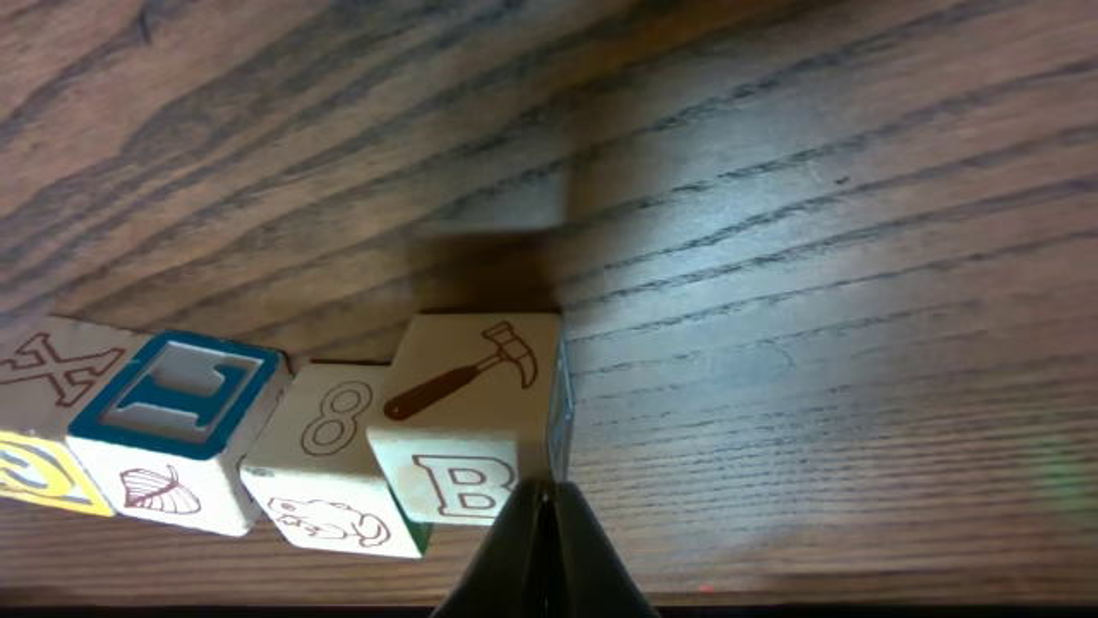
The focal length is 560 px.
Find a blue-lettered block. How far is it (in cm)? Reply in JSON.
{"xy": [165, 430], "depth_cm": 10.8}
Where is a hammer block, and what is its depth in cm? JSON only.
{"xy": [470, 419], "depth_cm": 9.1}
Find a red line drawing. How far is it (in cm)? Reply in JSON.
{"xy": [36, 363], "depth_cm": 11.8}
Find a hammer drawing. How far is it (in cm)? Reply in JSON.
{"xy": [421, 395], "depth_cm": 9.5}
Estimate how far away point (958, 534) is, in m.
0.137
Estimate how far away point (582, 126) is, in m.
0.084
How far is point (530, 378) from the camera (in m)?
0.096
